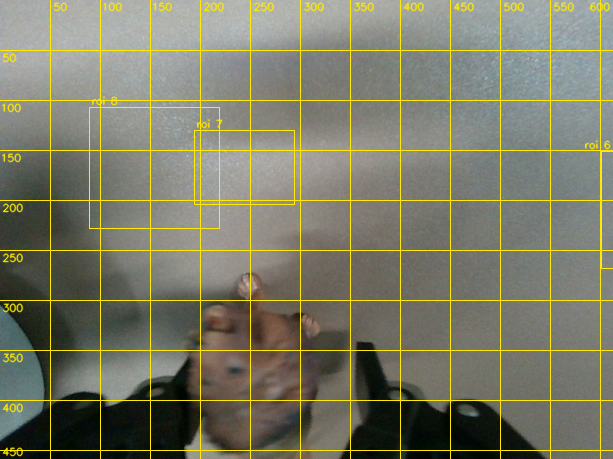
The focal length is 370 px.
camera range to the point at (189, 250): 14.8 cm
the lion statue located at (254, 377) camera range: 8.4 cm
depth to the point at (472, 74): 13.0 cm
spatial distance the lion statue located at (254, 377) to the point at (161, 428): 2.8 cm
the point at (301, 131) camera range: 13.5 cm
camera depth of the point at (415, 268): 15.2 cm
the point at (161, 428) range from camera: 9.0 cm
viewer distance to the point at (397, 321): 15.9 cm
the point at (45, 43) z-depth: 12.5 cm
